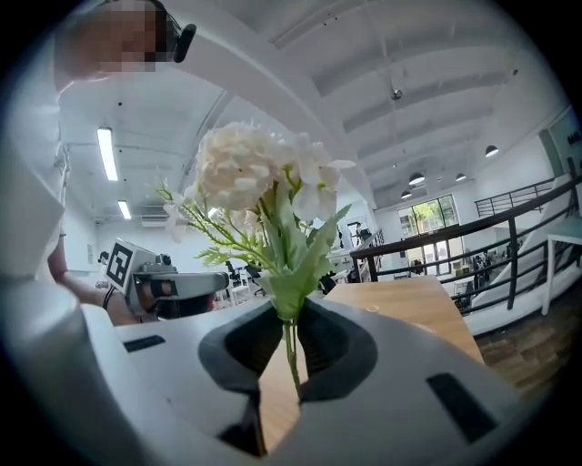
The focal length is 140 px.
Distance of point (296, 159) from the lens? 7.7 cm.
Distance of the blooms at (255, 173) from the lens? 7.3 cm.
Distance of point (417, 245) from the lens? 88.3 cm.
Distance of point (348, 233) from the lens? 533.0 cm.
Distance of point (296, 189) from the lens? 8.1 cm.
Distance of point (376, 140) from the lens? 323.4 cm.
